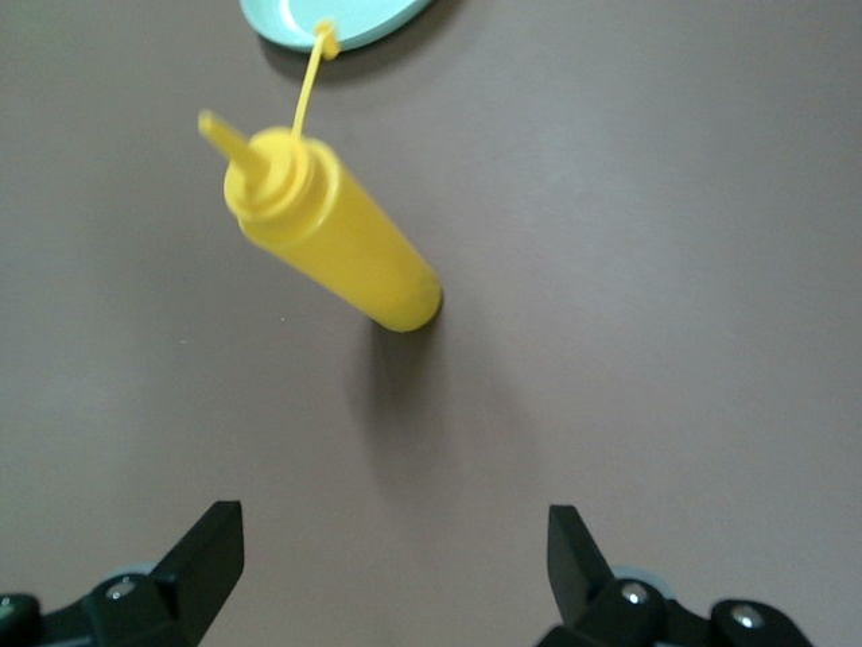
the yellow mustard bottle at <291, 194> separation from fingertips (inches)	5
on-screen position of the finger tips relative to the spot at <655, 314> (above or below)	below
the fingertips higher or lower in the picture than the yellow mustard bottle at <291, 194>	lower
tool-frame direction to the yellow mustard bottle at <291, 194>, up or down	up
